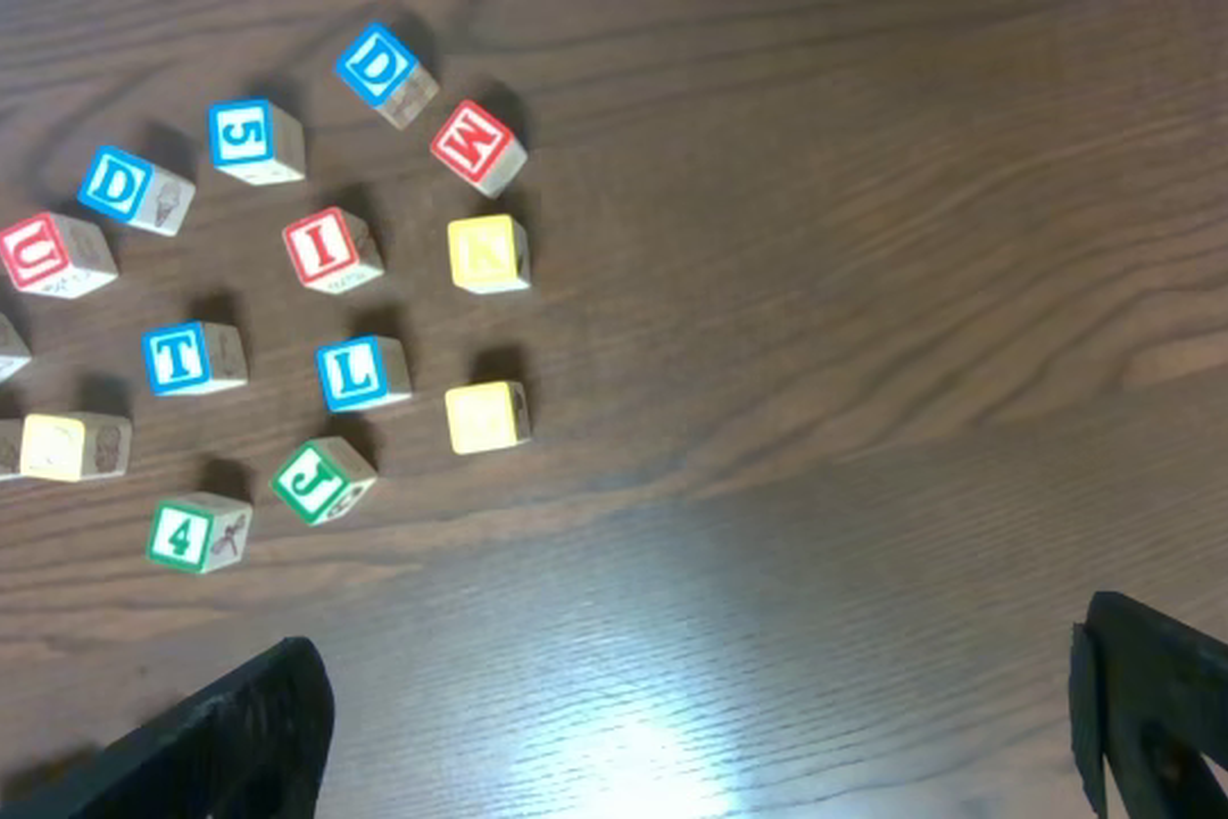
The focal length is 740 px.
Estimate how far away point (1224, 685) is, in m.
0.067
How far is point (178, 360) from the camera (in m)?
0.353
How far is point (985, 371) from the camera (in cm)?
36.8
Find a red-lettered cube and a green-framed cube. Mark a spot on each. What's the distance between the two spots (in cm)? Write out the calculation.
Red-lettered cube: at (57, 260), depth ≈ 35.4 cm
Green-framed cube: at (326, 478), depth ≈ 35.1 cm
Gap across the image ≈ 16.9 cm
Depth gap = 35.4 - 35.1 = 0.3 cm
Straight-line distance = √(gap across the image² + depth gap²) = √(16.9² + 0.3²) = 16.9 cm
